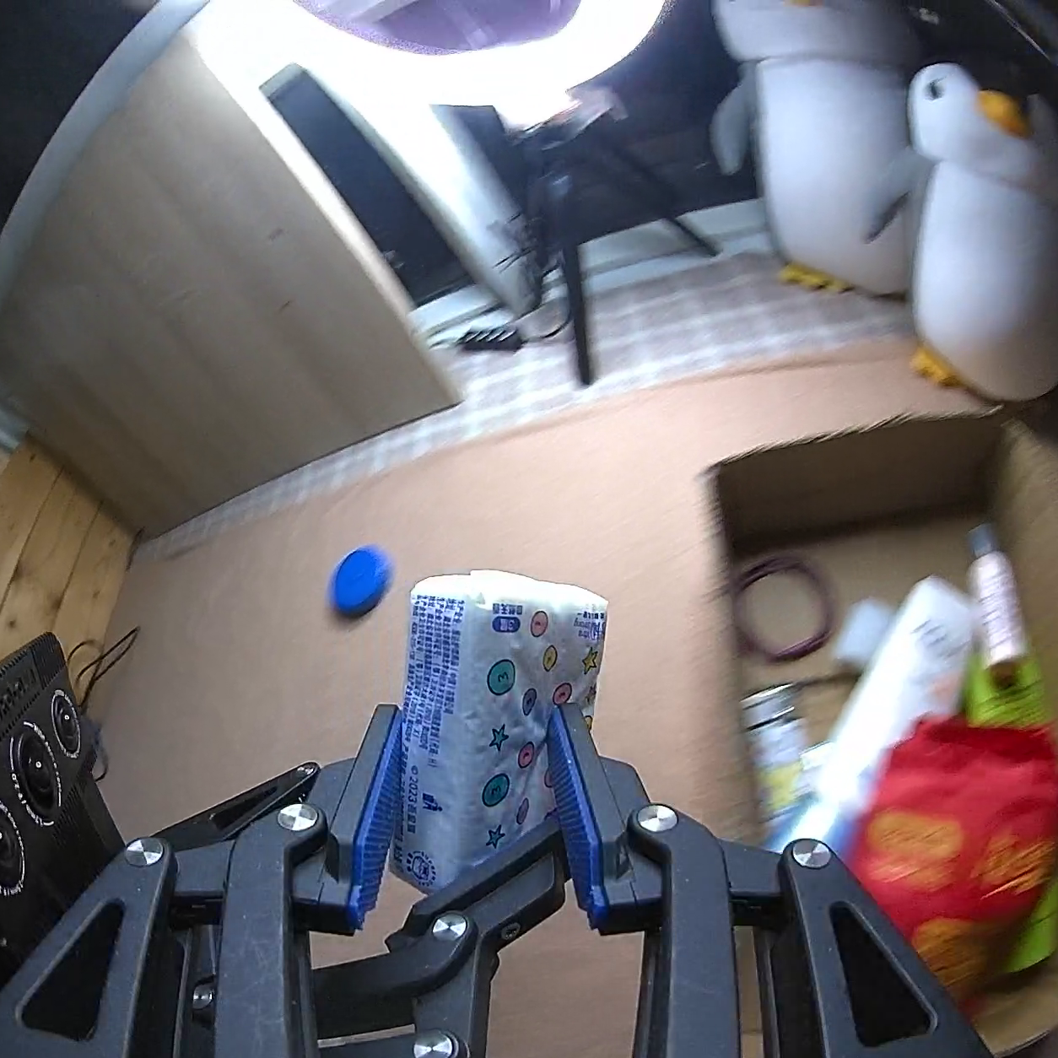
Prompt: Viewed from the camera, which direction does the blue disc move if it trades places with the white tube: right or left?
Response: right

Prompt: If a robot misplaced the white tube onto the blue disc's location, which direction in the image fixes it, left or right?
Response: right

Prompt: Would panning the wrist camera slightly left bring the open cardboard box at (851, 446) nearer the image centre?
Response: no

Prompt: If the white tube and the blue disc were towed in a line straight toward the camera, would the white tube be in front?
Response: yes

